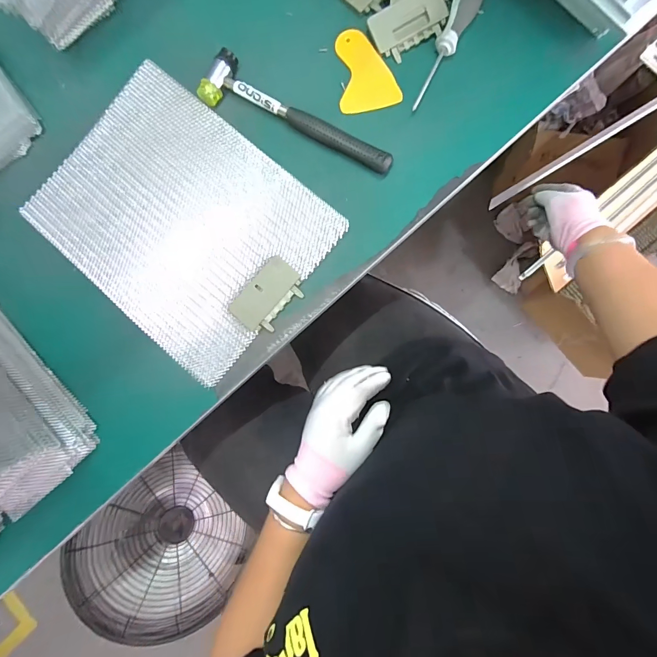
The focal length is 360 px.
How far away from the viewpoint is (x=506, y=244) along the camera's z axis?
3.646 ft

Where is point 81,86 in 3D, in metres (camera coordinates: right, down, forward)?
(-0.316, -0.309, 0.454)

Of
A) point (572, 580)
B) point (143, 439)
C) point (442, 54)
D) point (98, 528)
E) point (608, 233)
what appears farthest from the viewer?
point (98, 528)

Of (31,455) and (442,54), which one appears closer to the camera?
(31,455)

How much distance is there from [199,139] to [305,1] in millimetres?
209

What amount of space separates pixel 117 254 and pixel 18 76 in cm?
26.3

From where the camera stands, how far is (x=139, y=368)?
23.90 inches

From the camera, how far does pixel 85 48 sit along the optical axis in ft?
1.483

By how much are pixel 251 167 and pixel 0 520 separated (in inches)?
19.97

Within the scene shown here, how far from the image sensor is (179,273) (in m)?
0.424

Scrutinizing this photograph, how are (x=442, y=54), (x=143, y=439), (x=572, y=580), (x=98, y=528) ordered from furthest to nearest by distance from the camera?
(x=98, y=528), (x=143, y=439), (x=442, y=54), (x=572, y=580)

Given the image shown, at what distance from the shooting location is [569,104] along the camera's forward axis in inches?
32.39

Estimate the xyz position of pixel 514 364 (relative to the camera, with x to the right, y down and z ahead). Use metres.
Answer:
(0.574, 0.110, 1.097)

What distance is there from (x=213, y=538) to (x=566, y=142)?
51.27 inches

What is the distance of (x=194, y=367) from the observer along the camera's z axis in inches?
16.10

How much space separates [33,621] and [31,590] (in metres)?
0.158

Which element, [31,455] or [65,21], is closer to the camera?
[31,455]

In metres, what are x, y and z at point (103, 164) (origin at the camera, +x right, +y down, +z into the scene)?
(-0.278, -0.202, 0.439)

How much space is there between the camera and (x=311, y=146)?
1.356ft

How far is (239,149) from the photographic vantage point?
42.1 centimetres

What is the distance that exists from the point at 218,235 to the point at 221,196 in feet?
0.152

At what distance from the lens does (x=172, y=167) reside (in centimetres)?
43.2

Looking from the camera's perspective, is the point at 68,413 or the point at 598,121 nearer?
the point at 68,413
